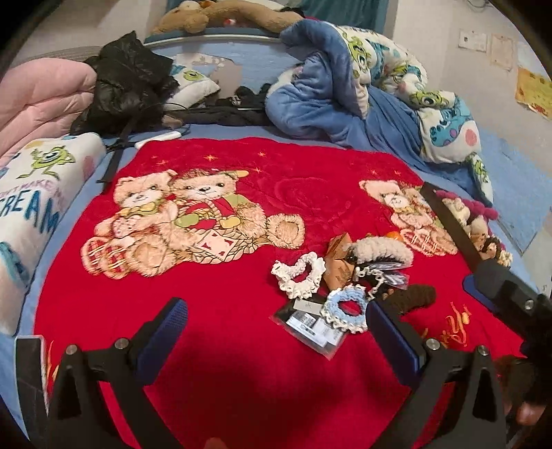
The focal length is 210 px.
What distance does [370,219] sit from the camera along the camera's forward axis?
1.246 feet

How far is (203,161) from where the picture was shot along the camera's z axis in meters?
0.46

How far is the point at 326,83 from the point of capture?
61.8cm

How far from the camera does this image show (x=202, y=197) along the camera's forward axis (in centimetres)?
35.5

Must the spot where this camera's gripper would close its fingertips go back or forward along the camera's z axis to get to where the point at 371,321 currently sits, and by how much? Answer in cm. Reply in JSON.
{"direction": "back", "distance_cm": 3.3}

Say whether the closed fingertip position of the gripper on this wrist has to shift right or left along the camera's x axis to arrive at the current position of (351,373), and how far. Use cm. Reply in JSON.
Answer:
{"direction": "right", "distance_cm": 7.4}

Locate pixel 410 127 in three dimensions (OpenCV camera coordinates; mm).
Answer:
(602, -485, 719)

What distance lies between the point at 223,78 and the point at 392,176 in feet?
3.35

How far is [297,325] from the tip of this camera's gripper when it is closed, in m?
0.09

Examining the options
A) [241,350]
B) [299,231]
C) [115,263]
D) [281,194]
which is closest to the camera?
[241,350]

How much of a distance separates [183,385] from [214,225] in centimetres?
22.1

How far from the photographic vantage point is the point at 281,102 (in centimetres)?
67.1

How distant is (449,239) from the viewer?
37.3 cm

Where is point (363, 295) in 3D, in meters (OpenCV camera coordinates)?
(0.104, 0.071, 0.229)

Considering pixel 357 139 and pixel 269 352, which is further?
pixel 357 139

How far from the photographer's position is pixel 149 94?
572 mm

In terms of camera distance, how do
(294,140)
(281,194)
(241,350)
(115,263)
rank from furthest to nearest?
(294,140) → (281,194) → (115,263) → (241,350)

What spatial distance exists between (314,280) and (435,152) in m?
0.91

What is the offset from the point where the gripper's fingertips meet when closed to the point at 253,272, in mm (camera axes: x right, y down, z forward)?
(-27, 9, 119)

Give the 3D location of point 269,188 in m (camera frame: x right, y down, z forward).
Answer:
(-0.013, -0.094, 0.412)

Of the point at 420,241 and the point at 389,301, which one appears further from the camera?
the point at 420,241

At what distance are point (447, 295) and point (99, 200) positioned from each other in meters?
0.65

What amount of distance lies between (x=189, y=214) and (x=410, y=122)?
3.192 feet

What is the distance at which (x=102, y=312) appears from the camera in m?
0.16

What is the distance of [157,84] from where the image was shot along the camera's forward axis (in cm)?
65.5

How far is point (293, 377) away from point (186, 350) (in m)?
0.10
